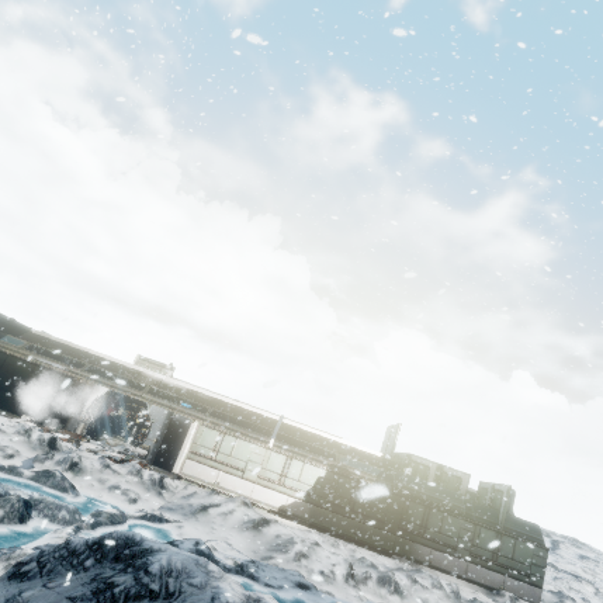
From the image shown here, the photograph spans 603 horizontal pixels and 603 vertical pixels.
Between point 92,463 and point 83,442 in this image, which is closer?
point 92,463

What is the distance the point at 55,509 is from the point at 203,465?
33.8 ft

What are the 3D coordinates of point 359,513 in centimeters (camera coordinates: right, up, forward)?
(280, -1051, 2128)

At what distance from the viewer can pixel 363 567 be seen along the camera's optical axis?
1722 centimetres

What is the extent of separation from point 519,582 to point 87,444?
21557 mm

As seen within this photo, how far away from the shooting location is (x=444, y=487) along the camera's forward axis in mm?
23683

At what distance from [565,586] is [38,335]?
35.5 m

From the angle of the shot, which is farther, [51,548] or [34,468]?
[34,468]

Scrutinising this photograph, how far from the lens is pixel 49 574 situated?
706cm

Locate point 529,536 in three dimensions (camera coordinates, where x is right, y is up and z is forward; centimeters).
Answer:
(1126, -1181, 2166)

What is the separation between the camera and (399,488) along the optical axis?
2131cm

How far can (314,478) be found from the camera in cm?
2175

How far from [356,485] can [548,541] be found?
31633 mm

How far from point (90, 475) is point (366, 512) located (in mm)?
12618

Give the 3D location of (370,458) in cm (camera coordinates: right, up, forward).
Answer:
(382, -898, 2451)

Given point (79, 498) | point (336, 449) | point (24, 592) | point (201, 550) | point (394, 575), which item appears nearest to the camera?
point (24, 592)

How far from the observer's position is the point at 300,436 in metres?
24.6

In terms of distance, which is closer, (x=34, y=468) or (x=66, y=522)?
(x=66, y=522)

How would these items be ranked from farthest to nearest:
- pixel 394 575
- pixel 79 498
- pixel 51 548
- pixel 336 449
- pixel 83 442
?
pixel 336 449, pixel 83 442, pixel 394 575, pixel 79 498, pixel 51 548

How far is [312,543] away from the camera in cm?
1680

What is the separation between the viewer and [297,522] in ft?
69.0

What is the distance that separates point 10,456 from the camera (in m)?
16.4

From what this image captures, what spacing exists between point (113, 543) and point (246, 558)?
329 inches
